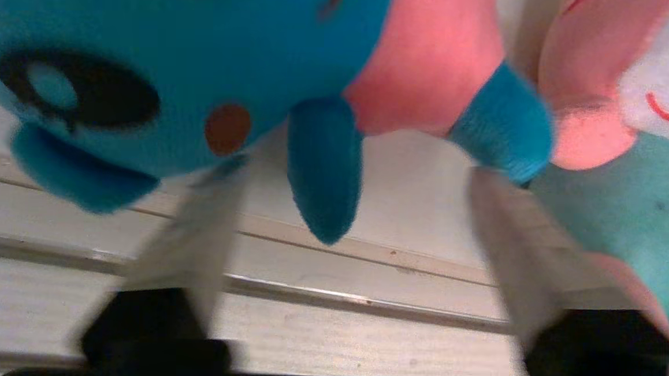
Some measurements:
**Question:** I'm checking: the spot at column 403, row 266 further than 140 millimetres from the camera? Write 1 for yes and 0 for no.
**Answer:** 1

**Question:** I'm checking: the spot at column 286, row 241 further than 130 millimetres from the camera? Write 1 for yes and 0 for no.
**Answer:** 1

**Question:** I'm checking: the spot at column 396, row 266 further than 160 millimetres from the camera? Write 1 for yes and 0 for no.
**Answer:** 1

